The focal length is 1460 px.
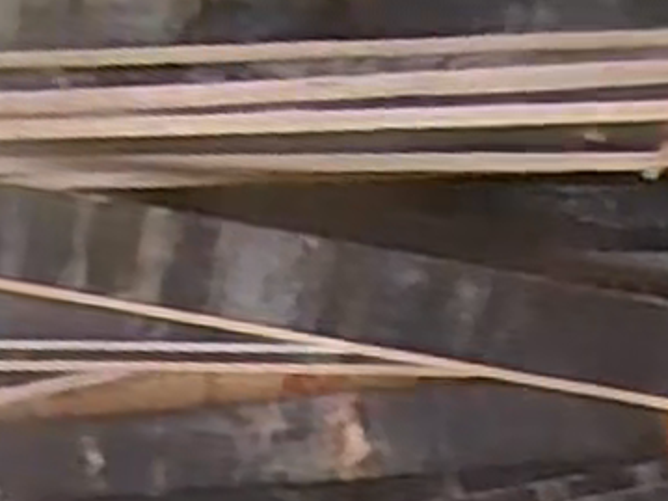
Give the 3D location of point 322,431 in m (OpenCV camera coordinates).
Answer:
(-0.005, 0.086, 0.688)

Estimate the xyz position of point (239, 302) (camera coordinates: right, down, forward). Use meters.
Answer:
(-0.043, 0.024, 0.671)

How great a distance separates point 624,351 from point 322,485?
152 mm

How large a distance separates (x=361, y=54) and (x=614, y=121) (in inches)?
4.91

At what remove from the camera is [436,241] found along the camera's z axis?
0.696 m

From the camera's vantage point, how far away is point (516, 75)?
684mm

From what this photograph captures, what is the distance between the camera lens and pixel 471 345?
657 millimetres

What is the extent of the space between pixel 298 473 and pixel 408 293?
0.099m

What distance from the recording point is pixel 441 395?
0.698 metres

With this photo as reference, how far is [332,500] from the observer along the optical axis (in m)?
0.669

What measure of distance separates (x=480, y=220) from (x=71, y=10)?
21.4 cm

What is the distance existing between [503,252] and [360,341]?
0.282 feet

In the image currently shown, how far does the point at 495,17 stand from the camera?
0.679 metres

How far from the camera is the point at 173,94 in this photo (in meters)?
0.689

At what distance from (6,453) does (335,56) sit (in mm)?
242

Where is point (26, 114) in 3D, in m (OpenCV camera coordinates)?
(-0.142, -0.062, 0.691)

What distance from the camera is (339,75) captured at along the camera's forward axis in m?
0.684

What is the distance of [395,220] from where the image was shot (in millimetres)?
696
